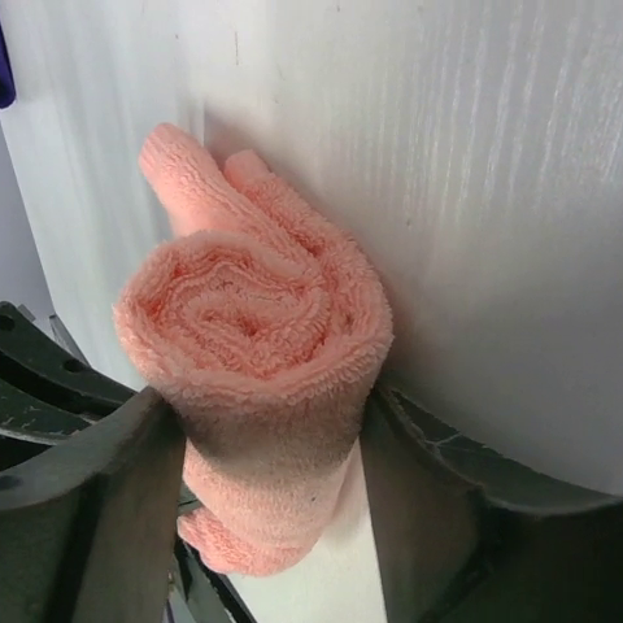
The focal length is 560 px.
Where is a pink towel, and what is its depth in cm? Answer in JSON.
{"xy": [252, 317], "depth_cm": 13.0}
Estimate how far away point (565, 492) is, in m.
0.068
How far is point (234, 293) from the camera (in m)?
0.133
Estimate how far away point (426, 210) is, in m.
0.115
